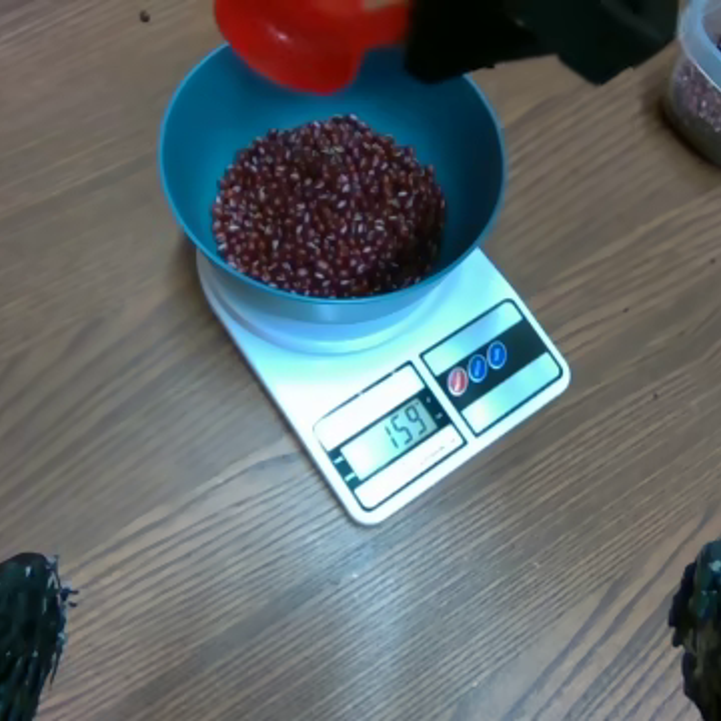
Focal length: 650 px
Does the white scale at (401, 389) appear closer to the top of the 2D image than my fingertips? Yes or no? Yes.
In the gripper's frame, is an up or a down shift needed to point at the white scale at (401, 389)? In the gripper frame, pointing straight at the white scale at (401, 389) requires the gripper to move down.
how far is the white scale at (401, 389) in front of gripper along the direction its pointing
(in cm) Estimated 24.3 cm.
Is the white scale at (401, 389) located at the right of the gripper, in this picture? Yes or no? yes
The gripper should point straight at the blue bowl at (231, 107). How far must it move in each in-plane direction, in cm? The offset is 7.9 cm to the left and 4.2 cm up.
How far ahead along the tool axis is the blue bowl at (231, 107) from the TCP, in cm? About 30.1 cm along the axis.
